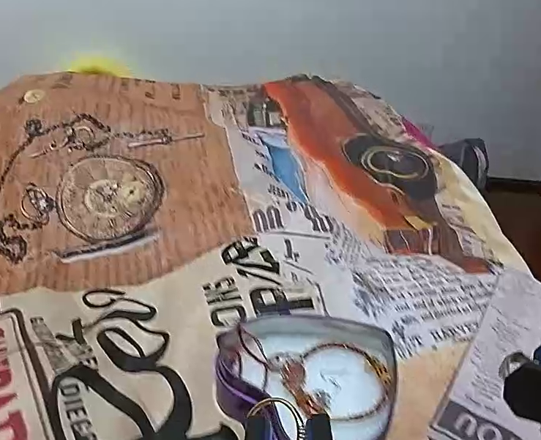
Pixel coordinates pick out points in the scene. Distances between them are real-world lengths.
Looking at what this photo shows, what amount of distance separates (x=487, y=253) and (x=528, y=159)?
1.691 metres

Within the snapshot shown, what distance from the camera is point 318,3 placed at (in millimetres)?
1338

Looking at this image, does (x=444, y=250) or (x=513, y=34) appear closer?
(x=444, y=250)

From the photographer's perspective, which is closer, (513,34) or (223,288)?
(223,288)

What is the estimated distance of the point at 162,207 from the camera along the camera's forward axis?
19.60 inches

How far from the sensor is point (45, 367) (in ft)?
0.798

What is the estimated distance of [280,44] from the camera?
4.558 feet

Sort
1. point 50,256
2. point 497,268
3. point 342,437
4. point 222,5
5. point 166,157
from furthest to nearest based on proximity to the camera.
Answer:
point 222,5 > point 166,157 > point 50,256 > point 497,268 > point 342,437

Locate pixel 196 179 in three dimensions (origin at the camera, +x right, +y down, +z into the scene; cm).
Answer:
(-8.6, -4.9, 52.4)

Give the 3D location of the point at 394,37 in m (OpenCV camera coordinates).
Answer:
(0.417, -0.660, 1.459)

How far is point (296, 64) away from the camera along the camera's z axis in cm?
144.4

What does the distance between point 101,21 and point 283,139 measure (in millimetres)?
857

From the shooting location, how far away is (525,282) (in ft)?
1.202

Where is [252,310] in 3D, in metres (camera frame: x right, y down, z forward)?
(-0.012, 0.058, 0.288)

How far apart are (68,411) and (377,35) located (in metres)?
1.510

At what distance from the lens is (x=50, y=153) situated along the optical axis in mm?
511

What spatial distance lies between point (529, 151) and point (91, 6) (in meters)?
1.909

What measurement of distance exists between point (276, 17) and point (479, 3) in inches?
30.63

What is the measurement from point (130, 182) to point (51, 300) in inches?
7.42

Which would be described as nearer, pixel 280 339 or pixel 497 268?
pixel 280 339

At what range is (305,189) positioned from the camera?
59.7 centimetres

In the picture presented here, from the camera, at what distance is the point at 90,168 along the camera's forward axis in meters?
0.523

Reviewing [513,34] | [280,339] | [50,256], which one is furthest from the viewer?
[513,34]
